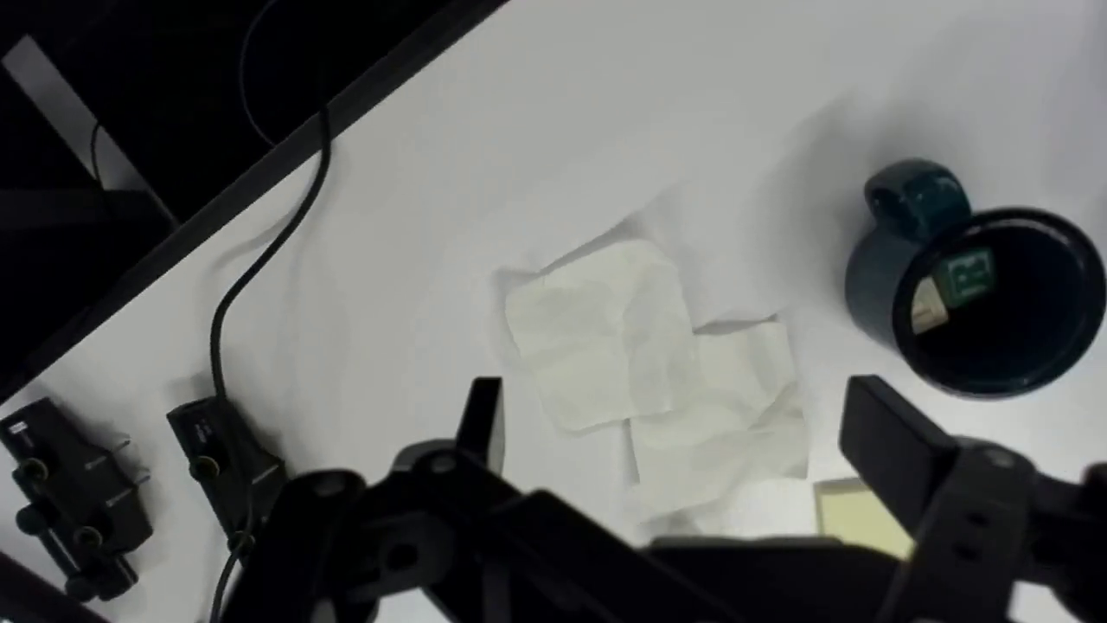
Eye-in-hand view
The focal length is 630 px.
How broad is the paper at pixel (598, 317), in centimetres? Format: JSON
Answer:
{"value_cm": 11.6}
